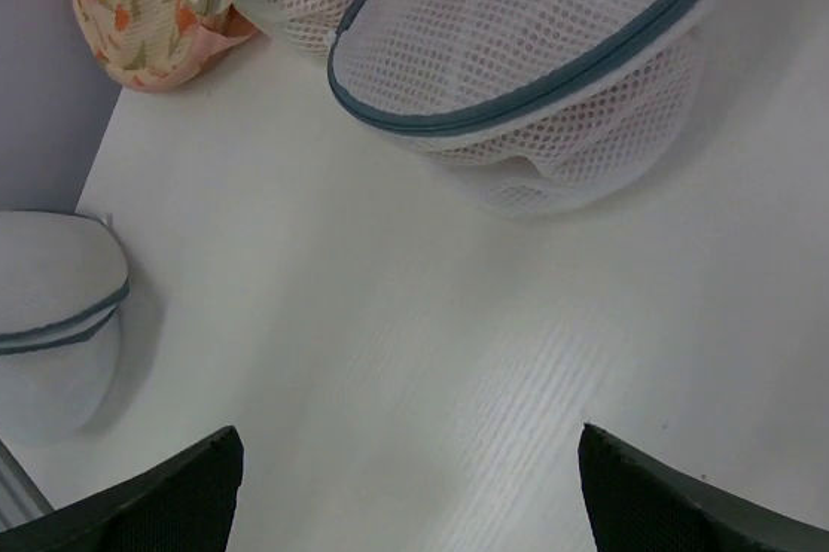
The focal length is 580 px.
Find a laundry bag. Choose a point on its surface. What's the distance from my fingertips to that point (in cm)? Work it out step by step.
Where the fingertips would meet: at (408, 438), depth ≈ 14.9 cm
Laundry bag: at (542, 103), depth ≈ 21.0 cm
Forward = object depth - fingertip depth = 21.0 - 14.9 = 6.1 cm
Right of the fingertips ≈ 4.8 cm
Down from the fingertips ≈ -11.3 cm
Total distance = sqrt(forward^2 + right^2 + down^2) = sqrt(6.1^2 + 4.8^2 + (-11.3)^2) = 13.7 cm
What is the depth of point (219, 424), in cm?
42.7
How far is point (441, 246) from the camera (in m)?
0.347
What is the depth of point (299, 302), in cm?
39.5
